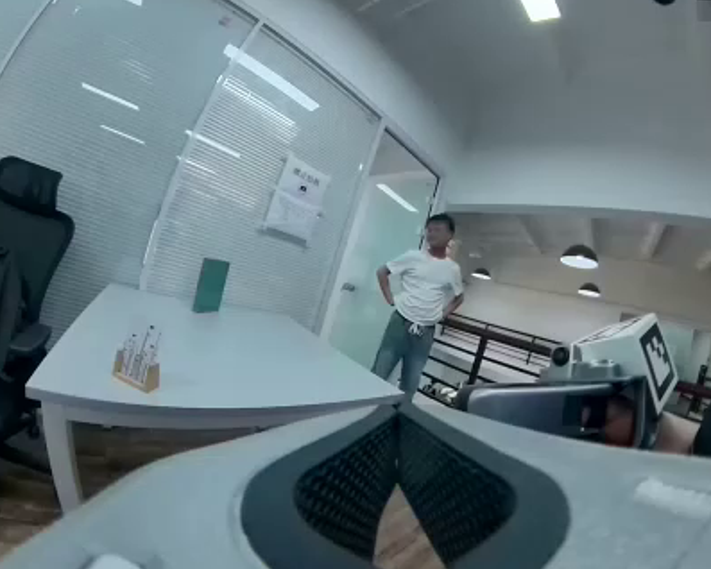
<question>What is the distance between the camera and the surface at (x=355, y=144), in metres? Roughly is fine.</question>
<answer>It's roughly 1.82 m from the lens.</answer>
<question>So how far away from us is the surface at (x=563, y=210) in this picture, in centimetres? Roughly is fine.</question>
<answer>Depth: 177 cm.</answer>
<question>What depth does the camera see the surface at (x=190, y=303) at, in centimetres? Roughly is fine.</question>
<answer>Roughly 132 cm.</answer>
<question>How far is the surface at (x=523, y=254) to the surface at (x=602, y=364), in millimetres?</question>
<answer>Looks like 5984 mm.</answer>
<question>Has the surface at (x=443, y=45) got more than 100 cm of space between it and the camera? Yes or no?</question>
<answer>yes</answer>
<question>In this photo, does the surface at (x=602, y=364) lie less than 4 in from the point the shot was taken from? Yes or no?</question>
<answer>no</answer>
